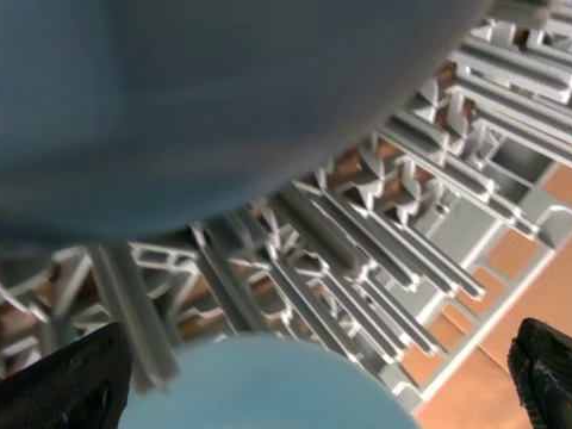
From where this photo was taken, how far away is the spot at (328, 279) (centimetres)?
27.1
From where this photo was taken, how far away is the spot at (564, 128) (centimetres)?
19.9
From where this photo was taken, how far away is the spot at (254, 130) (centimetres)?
6.1
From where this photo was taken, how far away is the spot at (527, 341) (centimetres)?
8.5
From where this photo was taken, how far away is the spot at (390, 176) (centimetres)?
25.5
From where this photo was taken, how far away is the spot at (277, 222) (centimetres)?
21.0
